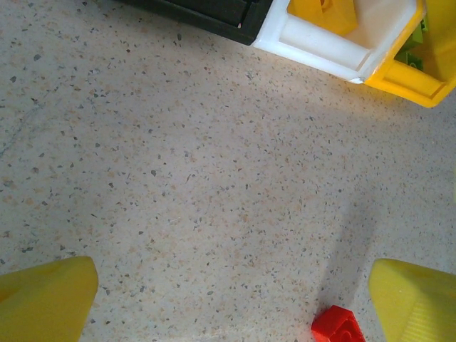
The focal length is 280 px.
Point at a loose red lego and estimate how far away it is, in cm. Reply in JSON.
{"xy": [336, 328], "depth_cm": 21.3}
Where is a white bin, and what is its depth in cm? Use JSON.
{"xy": [313, 44], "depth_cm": 21.9}
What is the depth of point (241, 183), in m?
0.217
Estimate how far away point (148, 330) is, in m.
0.173
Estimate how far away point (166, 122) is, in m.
0.196
